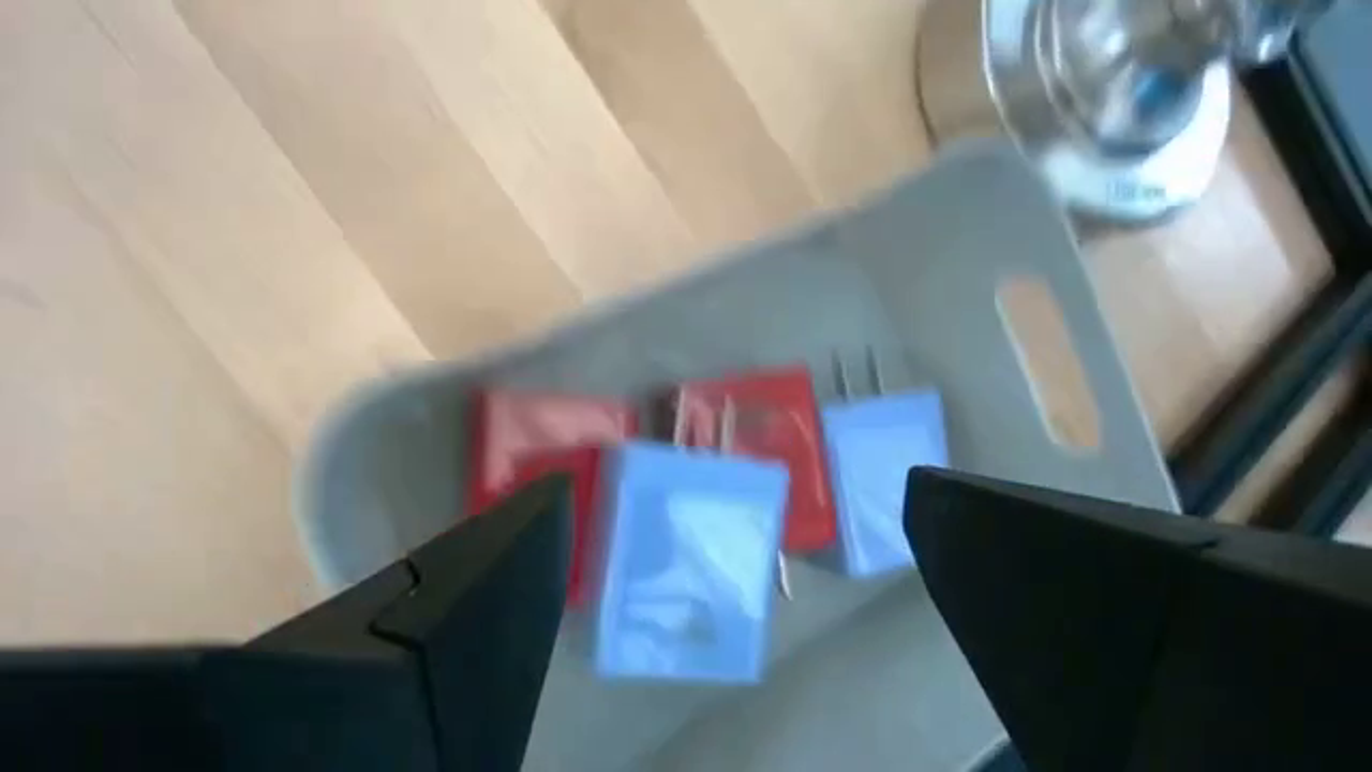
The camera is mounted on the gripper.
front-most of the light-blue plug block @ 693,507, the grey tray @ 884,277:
The light-blue plug block
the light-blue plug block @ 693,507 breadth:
4 centimetres
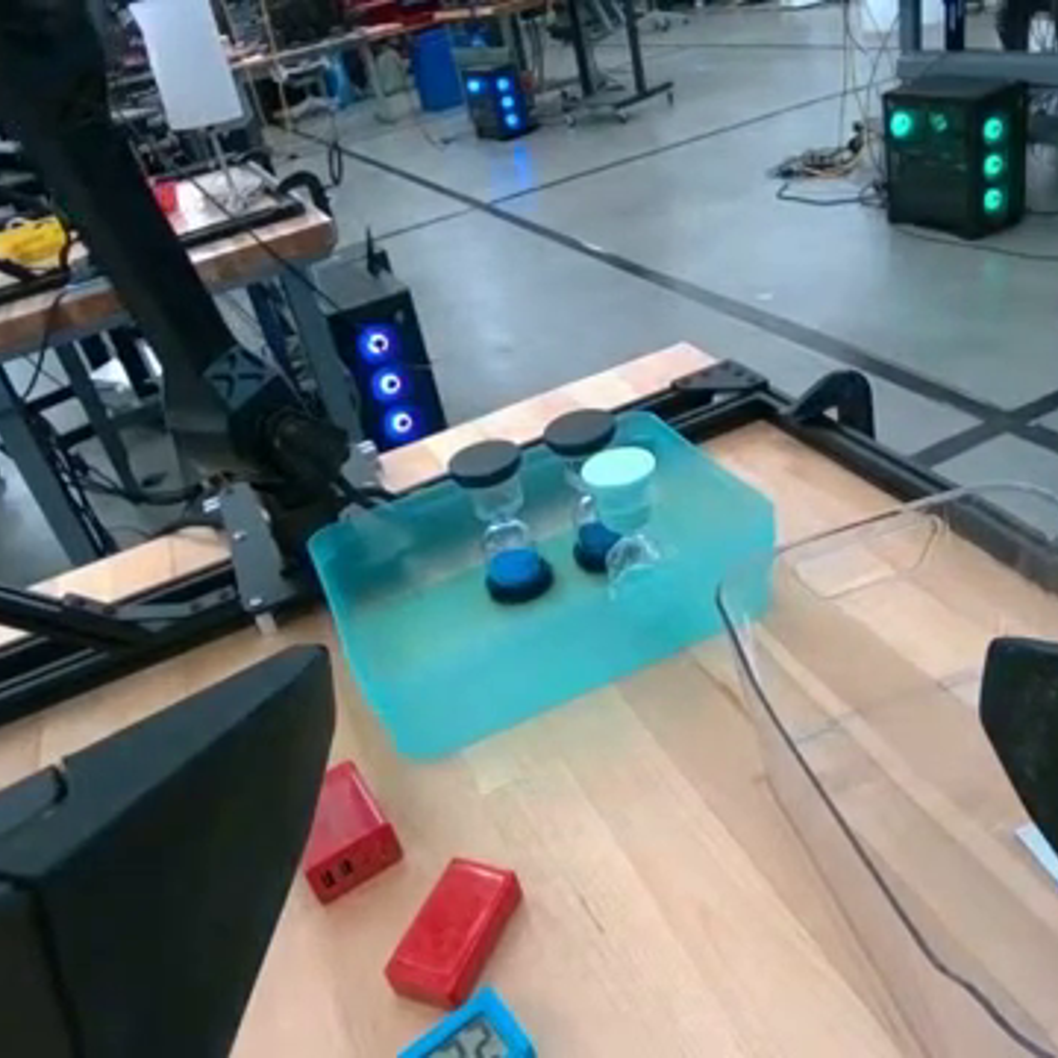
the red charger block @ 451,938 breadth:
4 centimetres
